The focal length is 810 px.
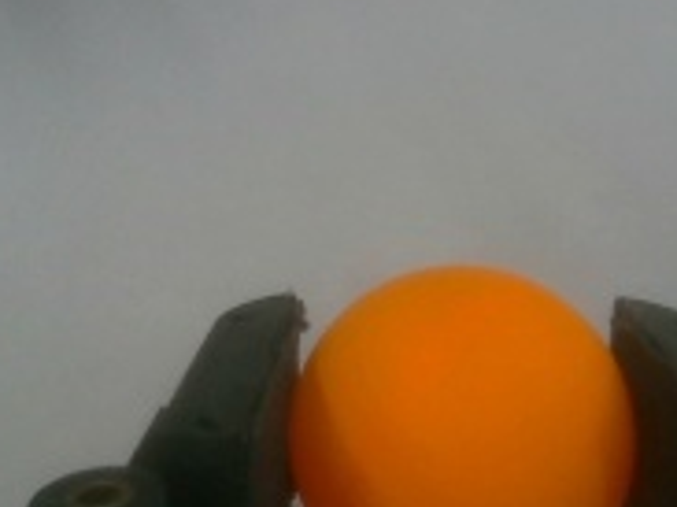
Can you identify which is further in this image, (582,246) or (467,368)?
(582,246)

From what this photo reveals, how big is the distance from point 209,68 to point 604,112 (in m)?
0.085

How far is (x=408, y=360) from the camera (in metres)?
0.078

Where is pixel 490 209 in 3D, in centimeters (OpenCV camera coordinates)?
(3.0, -0.9, 15.6)

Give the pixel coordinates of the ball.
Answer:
(456, 431)

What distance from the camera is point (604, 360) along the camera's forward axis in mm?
84

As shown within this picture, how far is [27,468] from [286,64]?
0.098 metres

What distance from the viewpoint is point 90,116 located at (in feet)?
0.573

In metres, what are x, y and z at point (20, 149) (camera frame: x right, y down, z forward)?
(-0.065, -0.021, 0.171)

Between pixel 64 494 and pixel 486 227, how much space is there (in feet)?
0.343

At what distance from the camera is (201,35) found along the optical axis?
0.185 metres

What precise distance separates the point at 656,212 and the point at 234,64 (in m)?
0.094

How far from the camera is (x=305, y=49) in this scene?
0.181m

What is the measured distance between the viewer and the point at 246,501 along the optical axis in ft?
0.225

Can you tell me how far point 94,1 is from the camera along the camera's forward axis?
0.193m

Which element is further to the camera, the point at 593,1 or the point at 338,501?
the point at 593,1

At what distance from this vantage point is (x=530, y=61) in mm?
176

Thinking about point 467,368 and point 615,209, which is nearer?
point 467,368
